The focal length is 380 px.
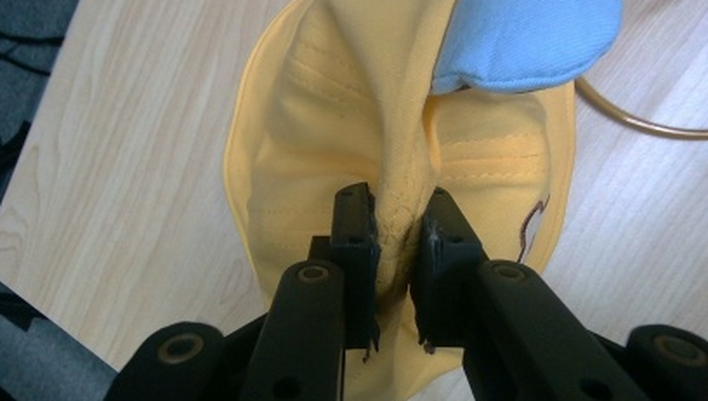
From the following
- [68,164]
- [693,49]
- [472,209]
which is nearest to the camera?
[472,209]

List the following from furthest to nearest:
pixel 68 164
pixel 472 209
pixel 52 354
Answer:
pixel 52 354, pixel 68 164, pixel 472 209

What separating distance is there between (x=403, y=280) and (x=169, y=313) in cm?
24.6

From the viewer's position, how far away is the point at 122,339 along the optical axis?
291mm

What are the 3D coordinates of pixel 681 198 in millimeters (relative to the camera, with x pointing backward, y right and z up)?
(-201, 176, 1)

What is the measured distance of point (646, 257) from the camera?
0.680ft

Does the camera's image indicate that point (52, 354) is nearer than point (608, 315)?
No

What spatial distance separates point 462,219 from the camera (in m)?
0.09

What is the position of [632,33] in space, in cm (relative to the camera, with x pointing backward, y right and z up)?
(-19.8, 14.7, 8.8)

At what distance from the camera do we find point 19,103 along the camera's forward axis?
1.03m

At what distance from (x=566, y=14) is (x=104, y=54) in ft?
0.99

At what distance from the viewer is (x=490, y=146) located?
12.1 cm

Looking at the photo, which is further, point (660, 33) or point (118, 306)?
point (118, 306)

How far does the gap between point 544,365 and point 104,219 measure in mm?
316

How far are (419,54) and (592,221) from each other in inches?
7.08

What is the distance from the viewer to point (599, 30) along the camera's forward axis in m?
0.08

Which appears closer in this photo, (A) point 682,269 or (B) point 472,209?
(B) point 472,209

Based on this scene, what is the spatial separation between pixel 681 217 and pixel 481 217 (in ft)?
0.52

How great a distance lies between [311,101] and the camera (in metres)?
0.13

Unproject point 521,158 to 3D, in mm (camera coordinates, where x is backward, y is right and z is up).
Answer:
(-119, 53, 13)

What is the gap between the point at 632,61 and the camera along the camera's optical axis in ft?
0.65

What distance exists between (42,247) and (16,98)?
1.06 metres

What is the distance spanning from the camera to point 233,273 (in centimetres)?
26.4
